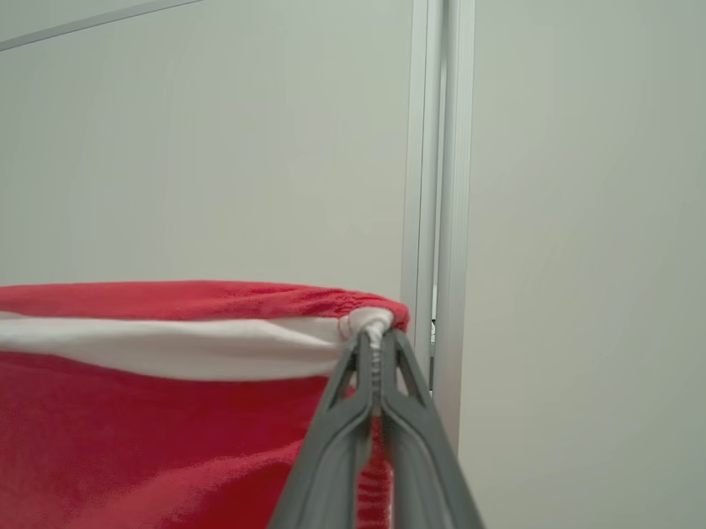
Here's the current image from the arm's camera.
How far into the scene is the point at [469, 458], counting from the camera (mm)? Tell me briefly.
The estimated depth of the point at [469, 458] from the camera is 426 millimeters.

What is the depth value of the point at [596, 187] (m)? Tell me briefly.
The distance from the camera to the point at [596, 187] is 0.432 meters.

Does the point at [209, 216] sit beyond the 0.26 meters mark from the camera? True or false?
true

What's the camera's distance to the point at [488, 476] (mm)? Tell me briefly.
The point at [488, 476] lies at roughly 414 millimeters from the camera.

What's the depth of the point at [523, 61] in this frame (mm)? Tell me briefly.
The distance from the camera to the point at [523, 61] is 487 millimeters.

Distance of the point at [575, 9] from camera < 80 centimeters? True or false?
true

